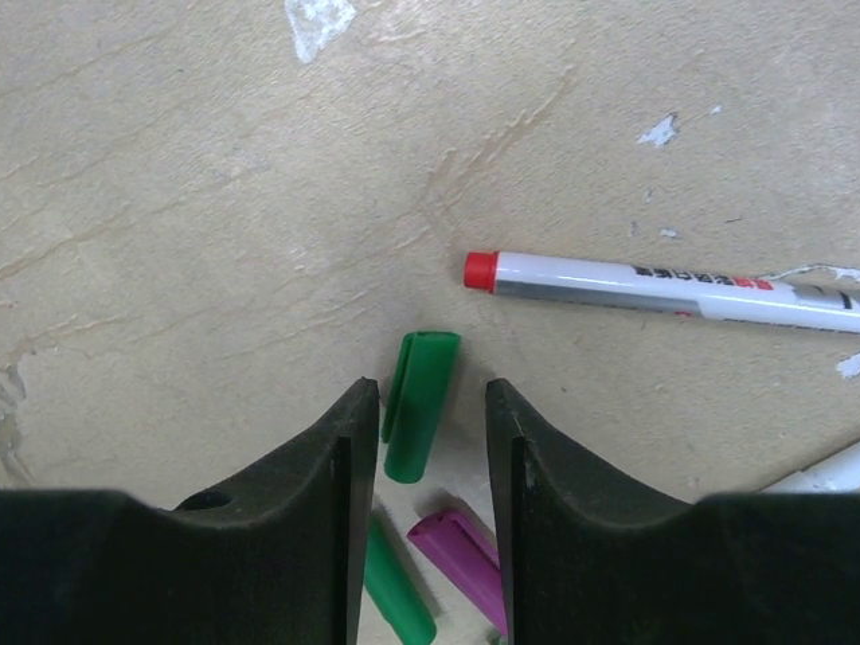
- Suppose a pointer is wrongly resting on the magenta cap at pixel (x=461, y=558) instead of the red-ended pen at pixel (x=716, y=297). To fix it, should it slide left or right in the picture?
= right
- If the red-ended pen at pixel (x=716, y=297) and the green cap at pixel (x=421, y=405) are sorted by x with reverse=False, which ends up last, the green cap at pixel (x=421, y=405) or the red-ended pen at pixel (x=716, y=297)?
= the red-ended pen
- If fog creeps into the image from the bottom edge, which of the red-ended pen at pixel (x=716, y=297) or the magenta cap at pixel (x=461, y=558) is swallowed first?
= the magenta cap
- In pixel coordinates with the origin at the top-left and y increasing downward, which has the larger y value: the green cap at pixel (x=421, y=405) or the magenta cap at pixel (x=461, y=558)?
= the magenta cap
